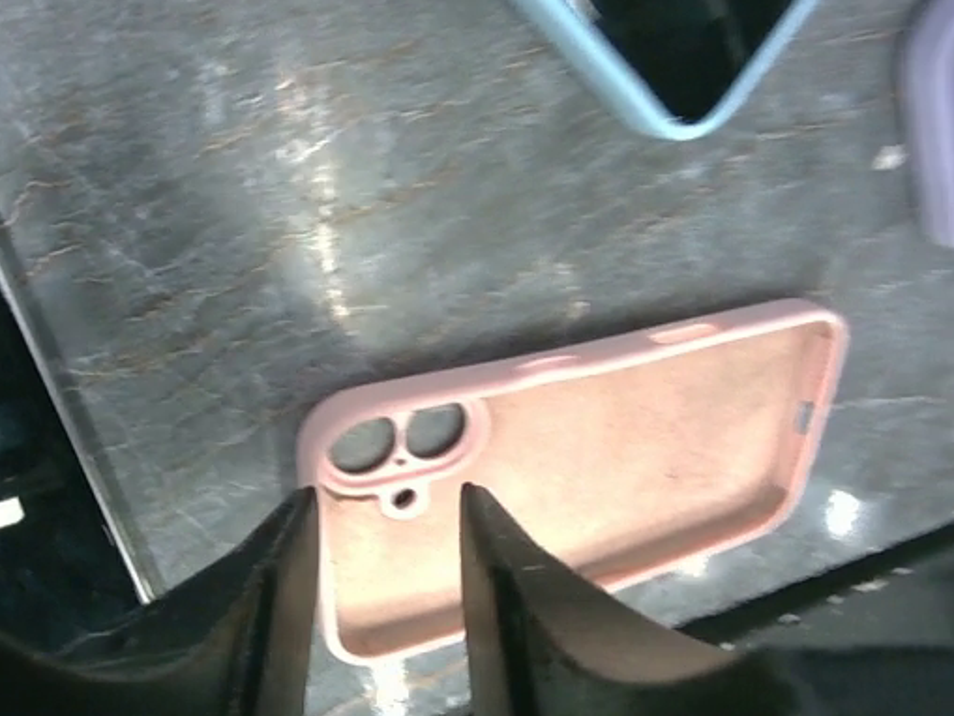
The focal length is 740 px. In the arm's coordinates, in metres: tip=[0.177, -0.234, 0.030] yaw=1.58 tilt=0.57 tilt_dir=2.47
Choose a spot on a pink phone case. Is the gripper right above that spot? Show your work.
Pink phone case: at (655, 448)
Where the gripper would land: (352, 457)
Error right in the picture: about 0.089 m
Error up in the picture: about -0.017 m
Picture right, in the arm's axes = (cos(yaw), sin(yaw)) = (cos(1.58), sin(1.58)) = (-0.009, 1.000)
Picture up, in the arm's axes = (-sin(yaw), cos(yaw)) = (-1.000, -0.009)
Move = error right * picture right + error up * picture up = 0.089 * (-0.009, 1.000) + (-0.017) * (-1.000, -0.009) = (0.016, 0.089) m
Goal = tip + move = (0.177, -0.234) + (0.016, 0.089) = (0.193, -0.145) m
Length of the move = sqrt(0.016^2 + 0.089^2) = 0.090 m
Lined up (within 0.02 m)? 0.090 >= 0.02, so no
